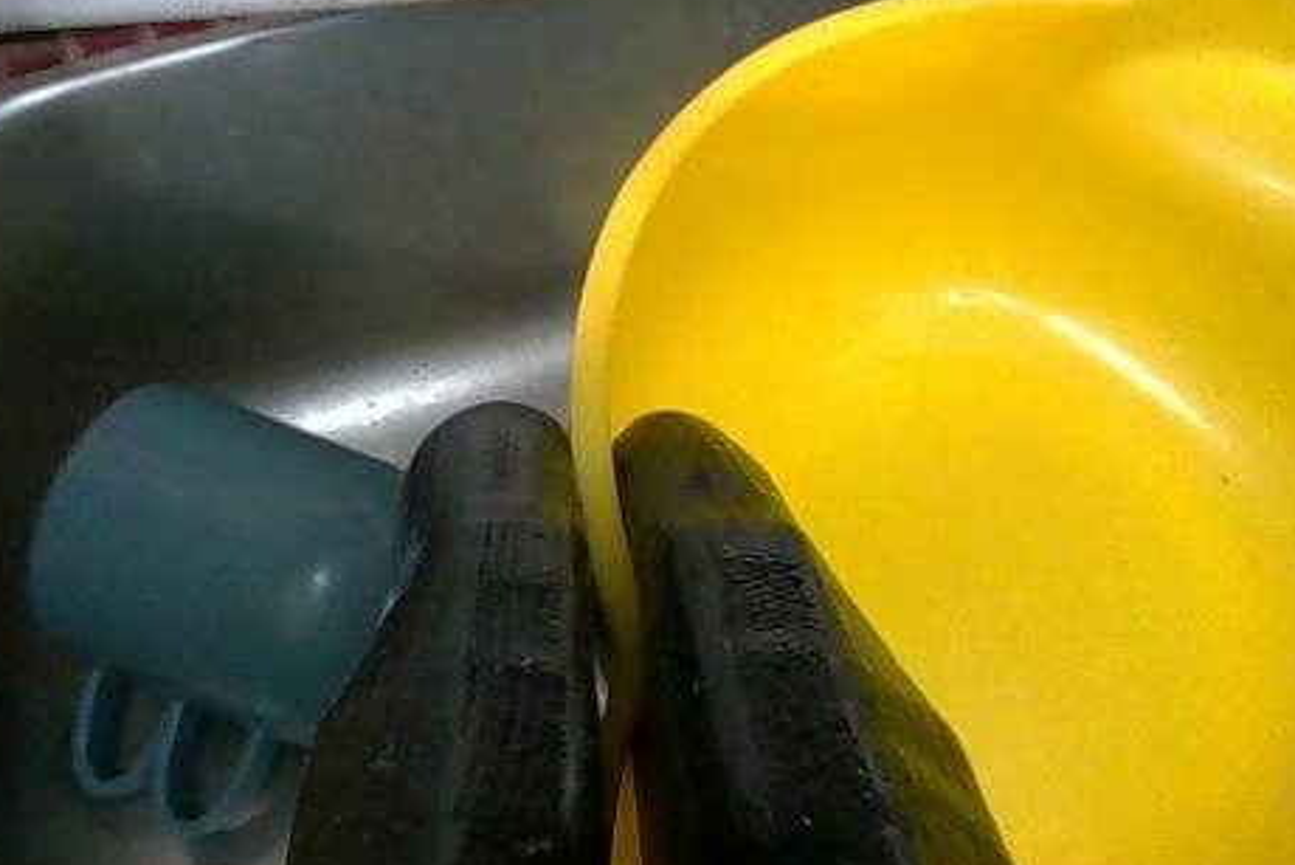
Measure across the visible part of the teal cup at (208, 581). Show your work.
Actual size ≈ 10.6 cm
Edges: (119, 795), (275, 421)
Size in pixels = √((275 - 119)² + (795 - 421)²) = 405 px
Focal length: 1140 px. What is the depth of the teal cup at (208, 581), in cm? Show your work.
Distance = focal length · actual size / size in pixels = 1140 · 10.6 / 405 = 29.8 cm
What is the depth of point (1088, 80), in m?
0.140
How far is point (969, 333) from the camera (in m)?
0.155
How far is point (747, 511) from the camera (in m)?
0.076
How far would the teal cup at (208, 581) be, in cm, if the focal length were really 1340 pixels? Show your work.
Distance = focal length · actual size / size in pixels = 1340 · 10.6 / 405 = 35.1 cm
